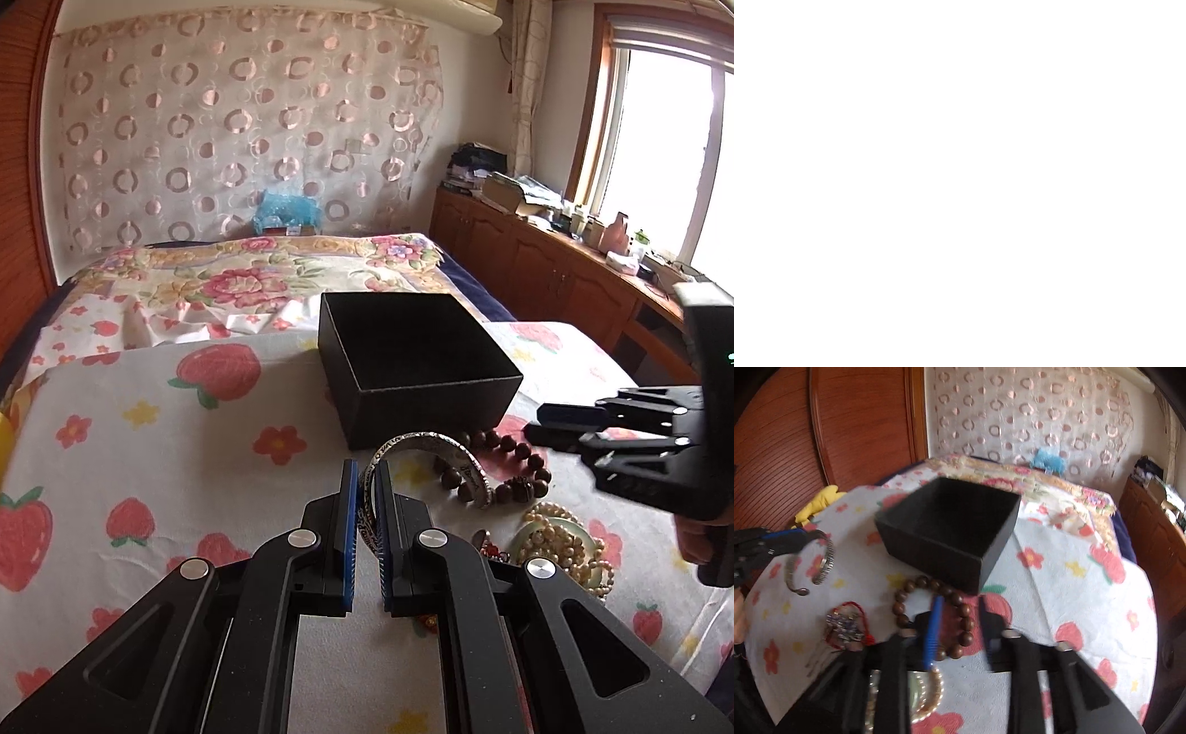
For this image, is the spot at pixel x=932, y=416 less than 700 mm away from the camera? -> No
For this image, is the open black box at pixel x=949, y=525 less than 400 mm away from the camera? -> Yes
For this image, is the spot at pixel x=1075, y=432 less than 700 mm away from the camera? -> No
